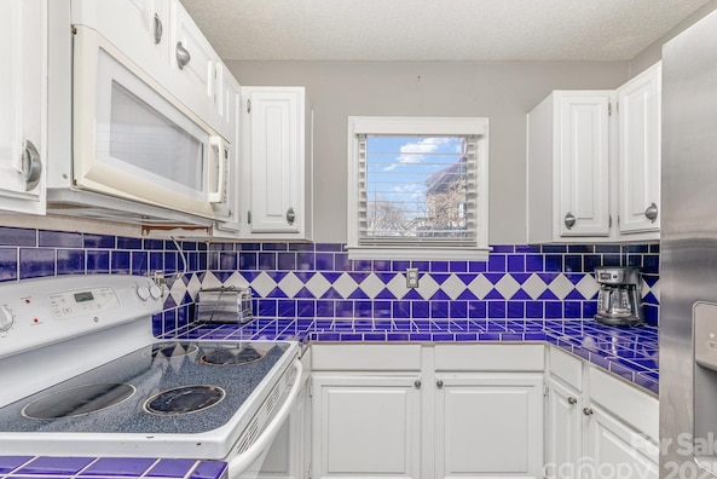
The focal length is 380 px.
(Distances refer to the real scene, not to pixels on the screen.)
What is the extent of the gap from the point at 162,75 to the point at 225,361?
94 cm

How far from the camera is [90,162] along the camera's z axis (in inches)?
32.5

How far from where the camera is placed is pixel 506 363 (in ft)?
6.02

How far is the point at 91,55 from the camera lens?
0.83m

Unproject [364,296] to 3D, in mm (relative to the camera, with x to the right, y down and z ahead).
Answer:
(39, 342, 2277)

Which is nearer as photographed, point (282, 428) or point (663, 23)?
point (282, 428)

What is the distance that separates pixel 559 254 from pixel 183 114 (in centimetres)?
209

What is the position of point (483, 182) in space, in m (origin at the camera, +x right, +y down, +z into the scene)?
(0.74, -0.34, 2.27)

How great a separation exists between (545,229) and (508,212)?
0.92 ft

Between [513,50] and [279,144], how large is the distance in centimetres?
142

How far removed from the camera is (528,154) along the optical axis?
2.26 metres

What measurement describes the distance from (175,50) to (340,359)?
1.42 m

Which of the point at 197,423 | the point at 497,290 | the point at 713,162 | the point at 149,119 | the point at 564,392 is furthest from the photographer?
the point at 497,290

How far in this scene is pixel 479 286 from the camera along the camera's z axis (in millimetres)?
2265

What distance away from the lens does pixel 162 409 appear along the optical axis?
0.95 meters

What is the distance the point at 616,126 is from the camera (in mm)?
1914

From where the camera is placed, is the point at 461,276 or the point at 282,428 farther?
the point at 461,276

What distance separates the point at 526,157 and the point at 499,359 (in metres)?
1.21

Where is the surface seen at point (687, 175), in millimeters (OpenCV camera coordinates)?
(669, -129, 765)

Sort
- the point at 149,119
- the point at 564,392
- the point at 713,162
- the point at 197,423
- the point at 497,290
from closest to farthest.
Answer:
the point at 713,162
the point at 197,423
the point at 149,119
the point at 564,392
the point at 497,290

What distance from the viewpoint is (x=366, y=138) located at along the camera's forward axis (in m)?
2.31

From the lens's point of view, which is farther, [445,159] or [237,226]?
[445,159]

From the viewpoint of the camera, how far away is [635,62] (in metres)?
2.24
